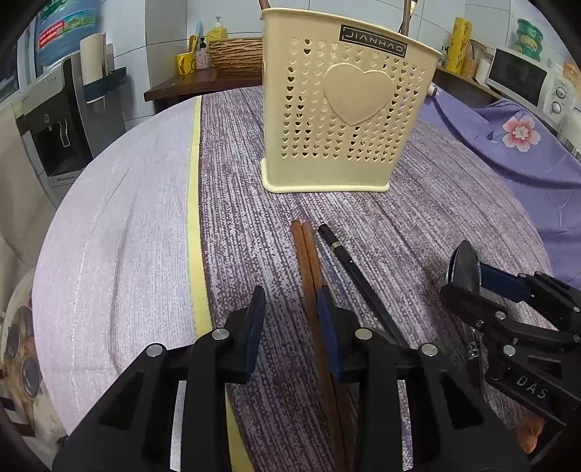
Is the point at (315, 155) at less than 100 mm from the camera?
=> no
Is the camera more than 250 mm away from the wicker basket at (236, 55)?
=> yes
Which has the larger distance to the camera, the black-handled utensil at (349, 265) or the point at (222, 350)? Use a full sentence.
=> Of the black-handled utensil at (349, 265) and the point at (222, 350), the one farther from the camera is the black-handled utensil at (349, 265).
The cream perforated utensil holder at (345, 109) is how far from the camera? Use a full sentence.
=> From the lens, the cream perforated utensil holder at (345, 109) is about 146 mm away.
